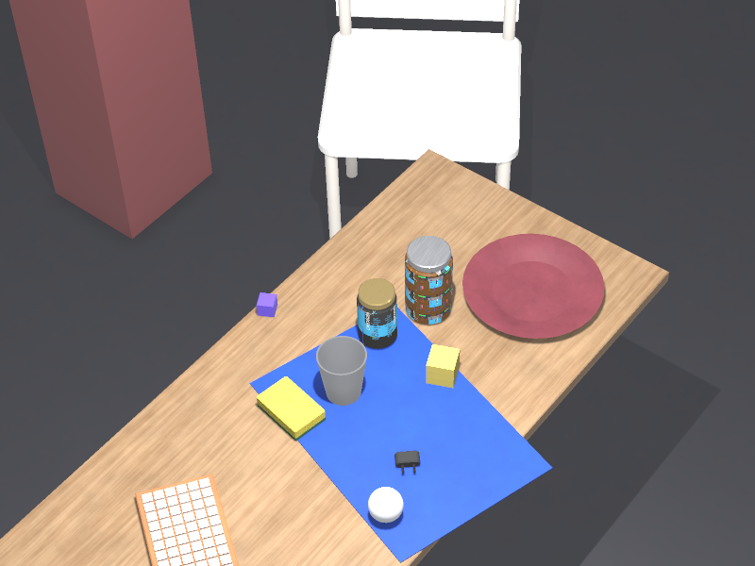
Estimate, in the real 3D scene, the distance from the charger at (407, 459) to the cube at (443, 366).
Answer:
0.18m.
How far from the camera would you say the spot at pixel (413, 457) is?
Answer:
2.58m.
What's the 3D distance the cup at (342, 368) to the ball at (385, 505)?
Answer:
0.31m.
